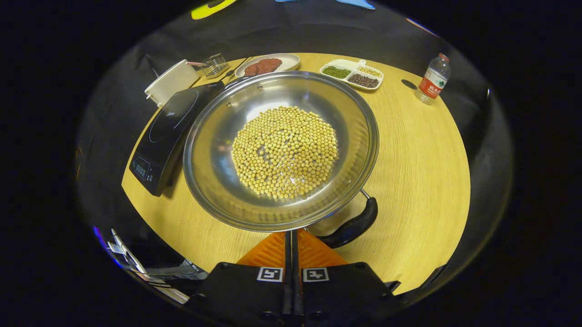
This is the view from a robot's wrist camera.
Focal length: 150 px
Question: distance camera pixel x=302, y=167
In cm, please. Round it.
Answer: About 19 cm.

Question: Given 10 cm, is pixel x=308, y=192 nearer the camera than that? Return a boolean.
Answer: False

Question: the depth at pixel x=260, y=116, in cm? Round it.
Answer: About 23 cm.

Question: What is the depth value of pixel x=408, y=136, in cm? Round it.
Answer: About 21 cm.

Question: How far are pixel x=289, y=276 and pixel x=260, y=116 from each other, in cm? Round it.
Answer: About 25 cm.

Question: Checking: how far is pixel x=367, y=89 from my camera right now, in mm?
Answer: About 261 mm.

